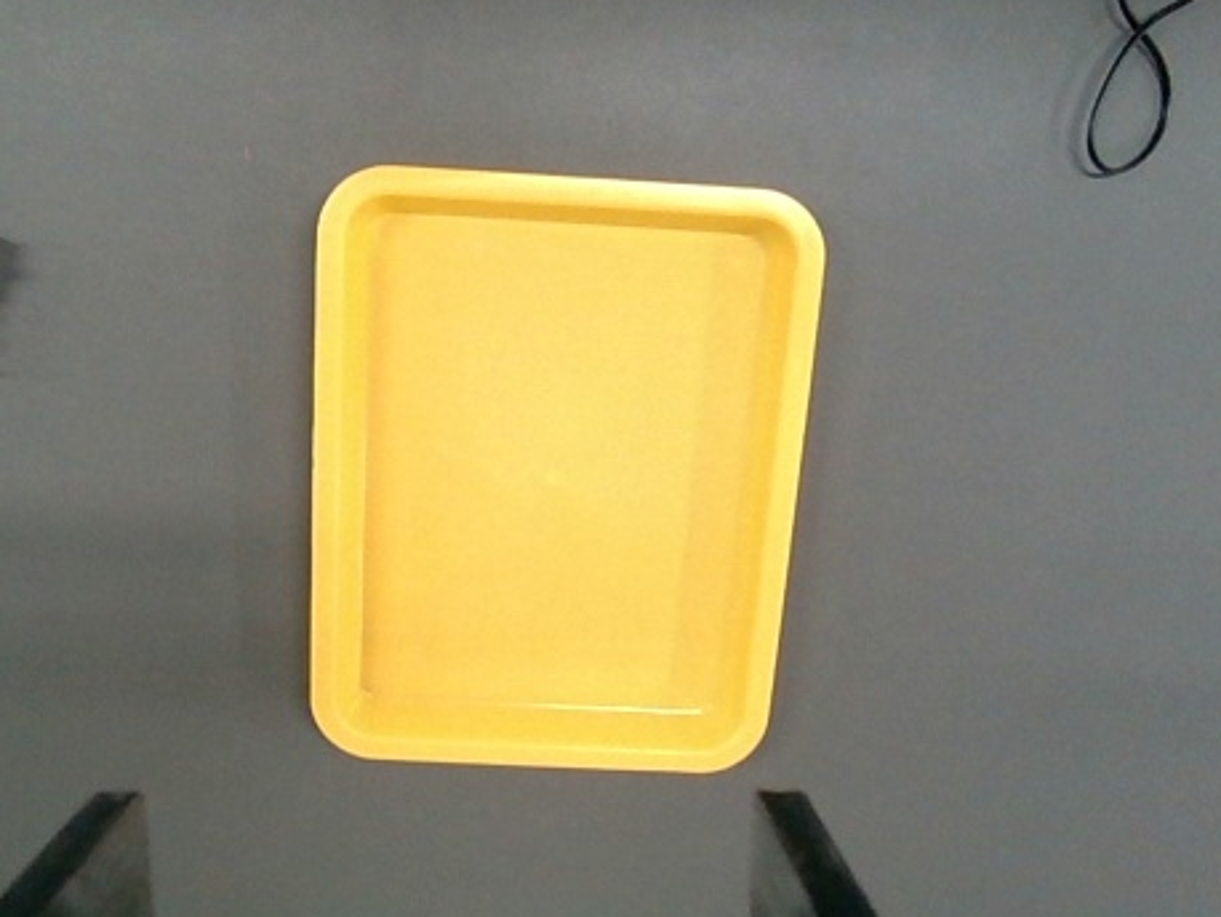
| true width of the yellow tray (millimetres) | 264 |
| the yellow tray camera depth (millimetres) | 577 |
